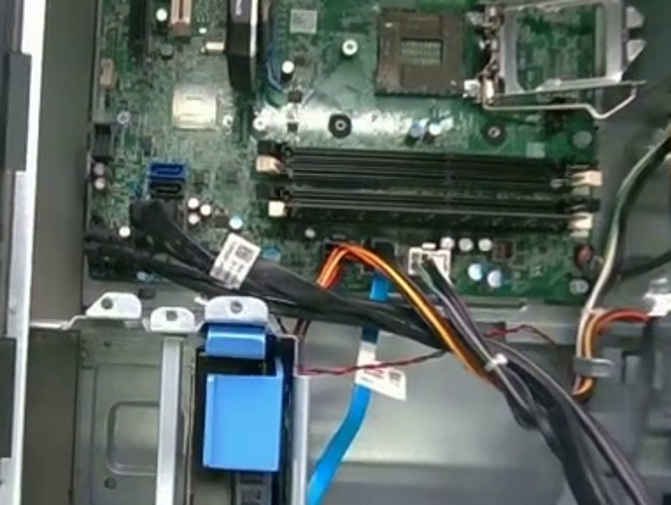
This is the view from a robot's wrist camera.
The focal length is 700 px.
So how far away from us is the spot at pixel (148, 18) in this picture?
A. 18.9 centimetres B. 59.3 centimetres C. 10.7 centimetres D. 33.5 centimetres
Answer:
D
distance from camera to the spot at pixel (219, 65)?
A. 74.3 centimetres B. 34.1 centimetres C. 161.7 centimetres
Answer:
B
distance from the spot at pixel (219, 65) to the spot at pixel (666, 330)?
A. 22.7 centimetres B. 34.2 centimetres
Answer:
A
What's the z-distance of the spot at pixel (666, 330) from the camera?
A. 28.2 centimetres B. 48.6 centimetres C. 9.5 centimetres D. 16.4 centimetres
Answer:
A
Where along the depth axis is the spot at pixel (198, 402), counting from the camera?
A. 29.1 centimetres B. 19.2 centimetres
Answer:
B
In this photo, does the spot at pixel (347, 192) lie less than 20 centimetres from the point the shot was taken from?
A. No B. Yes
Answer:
A
